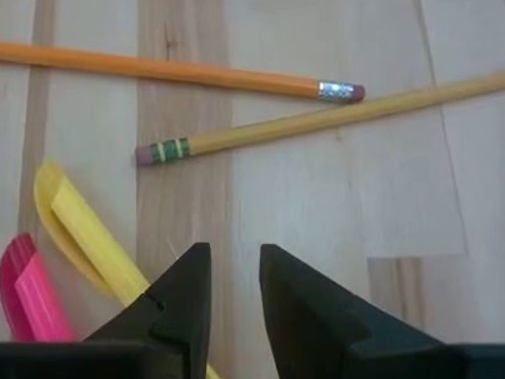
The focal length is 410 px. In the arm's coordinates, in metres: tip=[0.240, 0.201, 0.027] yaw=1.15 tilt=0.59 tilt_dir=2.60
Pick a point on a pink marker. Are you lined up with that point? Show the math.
Pink marker: at (35, 292)
Where the gripper would land: (216, 265)
Offset right in the image ≈ -0.064 m
Offset up in the image ≈ -0.010 m
Image right, in the arm's axes = (cos(yaw), sin(yaw)) = (cos(1.15), sin(1.15)) = (0.408, 0.913)
Image up, in the arm's axes = (-sin(yaw), cos(yaw)) = (-0.913, 0.408)
Move = offset right * image right + offset up * image up = -0.064 * (0.408, 0.913) + (-0.010) * (-0.913, 0.408) = (-0.017, -0.063) m
Goal = tip + move = (0.240, 0.201) + (-0.017, -0.063) = (0.223, 0.138) m
Length of the move = sqrt((-0.017)^2 + (-0.063)^2) = 0.065 m
Lined up (within 0.02 m)? 0.065 >= 0.02, so no
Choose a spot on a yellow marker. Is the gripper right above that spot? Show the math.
Yellow marker: at (90, 243)
Where the gripper would land: (216, 265)
Offset right in the image ≈ -0.046 m
Offset up in the image ≈ 0.007 m
Image right, in the arm's axes = (cos(yaw), sin(yaw)) = (cos(1.15), sin(1.15)) = (0.408, 0.913)
Image up, in the arm's axes = (-sin(yaw), cos(yaw)) = (-0.913, 0.408)
Move = offset right * image right + offset up * image up = -0.046 * (0.408, 0.913) + 0.007 * (-0.913, 0.408) = (-0.025, -0.039) m
Goal = tip + move = (0.240, 0.201) + (-0.025, -0.039) = (0.215, 0.162) m
Length of the move = sqrt((-0.025)^2 + (-0.039)^2) = 0.046 m
Lined up (within 0.02 m)? 0.046 >= 0.02, so no
